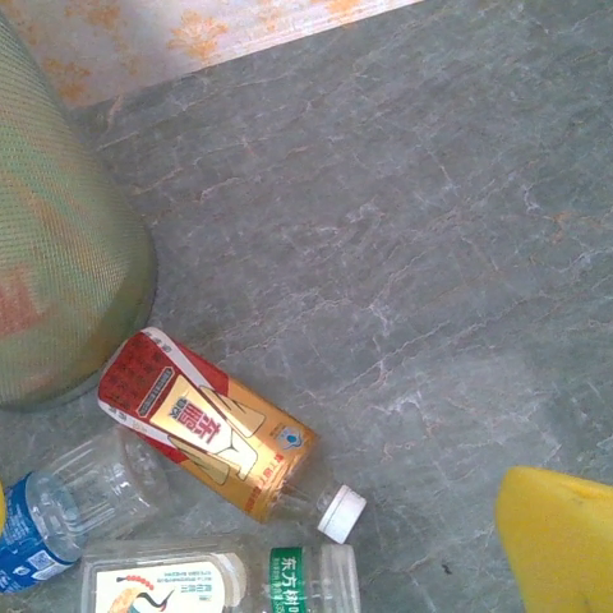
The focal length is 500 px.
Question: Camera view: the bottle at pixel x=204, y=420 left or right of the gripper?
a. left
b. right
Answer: a.

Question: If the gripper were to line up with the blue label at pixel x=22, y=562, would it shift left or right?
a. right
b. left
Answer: b.

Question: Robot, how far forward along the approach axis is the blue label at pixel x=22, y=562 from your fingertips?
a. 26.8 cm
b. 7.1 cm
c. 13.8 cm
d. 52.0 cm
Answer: c.

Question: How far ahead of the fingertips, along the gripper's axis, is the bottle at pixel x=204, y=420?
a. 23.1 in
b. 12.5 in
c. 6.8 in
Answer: c.

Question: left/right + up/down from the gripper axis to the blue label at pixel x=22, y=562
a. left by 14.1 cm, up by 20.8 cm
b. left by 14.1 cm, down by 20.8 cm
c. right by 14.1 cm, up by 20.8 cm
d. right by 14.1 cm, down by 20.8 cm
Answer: b.

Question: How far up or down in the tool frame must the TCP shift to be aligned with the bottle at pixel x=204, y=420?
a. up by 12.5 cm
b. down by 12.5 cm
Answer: b.

